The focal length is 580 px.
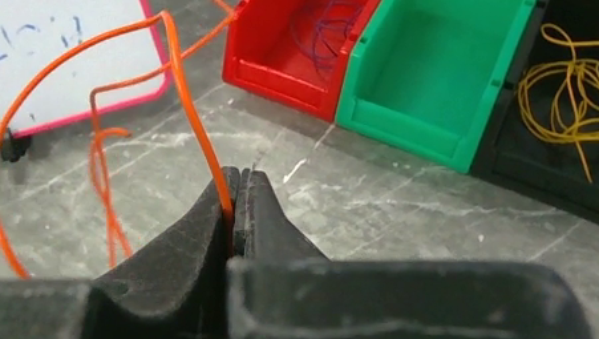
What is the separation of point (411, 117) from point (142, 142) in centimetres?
26.0

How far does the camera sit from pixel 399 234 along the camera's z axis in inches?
19.43

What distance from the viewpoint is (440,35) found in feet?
1.89

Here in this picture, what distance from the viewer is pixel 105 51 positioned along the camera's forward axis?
0.52 meters

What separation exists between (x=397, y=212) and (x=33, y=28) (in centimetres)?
36.6

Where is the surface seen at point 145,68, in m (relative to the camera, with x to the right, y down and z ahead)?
(-0.146, -0.095, 0.530)

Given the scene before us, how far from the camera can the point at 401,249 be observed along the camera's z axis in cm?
48.8

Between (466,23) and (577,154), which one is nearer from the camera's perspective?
(577,154)

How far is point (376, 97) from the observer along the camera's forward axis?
0.55 meters

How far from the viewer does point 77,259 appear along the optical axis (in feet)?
1.69

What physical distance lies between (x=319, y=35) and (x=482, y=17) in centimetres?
16.1

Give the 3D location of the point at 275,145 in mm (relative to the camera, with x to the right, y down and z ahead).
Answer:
(-23, -23, 545)

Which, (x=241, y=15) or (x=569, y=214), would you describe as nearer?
(x=569, y=214)

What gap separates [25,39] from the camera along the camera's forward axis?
1.669 feet

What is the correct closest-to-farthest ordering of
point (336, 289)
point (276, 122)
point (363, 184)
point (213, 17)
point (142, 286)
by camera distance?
point (336, 289) < point (142, 286) < point (363, 184) < point (276, 122) < point (213, 17)

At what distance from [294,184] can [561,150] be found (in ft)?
0.76

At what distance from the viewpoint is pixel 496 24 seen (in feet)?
1.82

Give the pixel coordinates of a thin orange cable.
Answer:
[173, 57]
